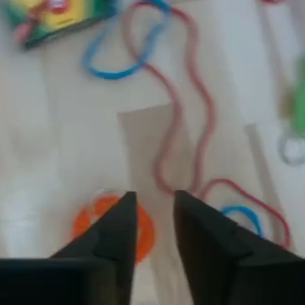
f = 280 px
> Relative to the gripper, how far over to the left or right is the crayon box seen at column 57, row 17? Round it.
6 centimeters left
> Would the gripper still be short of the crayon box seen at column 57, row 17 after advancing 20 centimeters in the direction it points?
No
